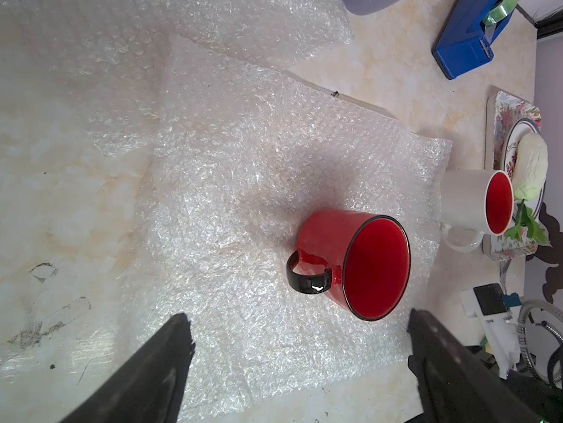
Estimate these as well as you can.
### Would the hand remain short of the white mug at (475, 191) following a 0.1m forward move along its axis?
yes

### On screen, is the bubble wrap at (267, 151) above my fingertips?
Yes.

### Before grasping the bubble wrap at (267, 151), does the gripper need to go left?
yes

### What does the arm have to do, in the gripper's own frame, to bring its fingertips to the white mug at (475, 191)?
You'd move 0.240m right, 0.097m down and 0.261m forward.

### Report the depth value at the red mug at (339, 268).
Somewhere near 0.235m.

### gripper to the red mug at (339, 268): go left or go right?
Confirmed: right.

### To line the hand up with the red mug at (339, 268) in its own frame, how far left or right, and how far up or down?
You'd move 0.037m right and 0.083m down.

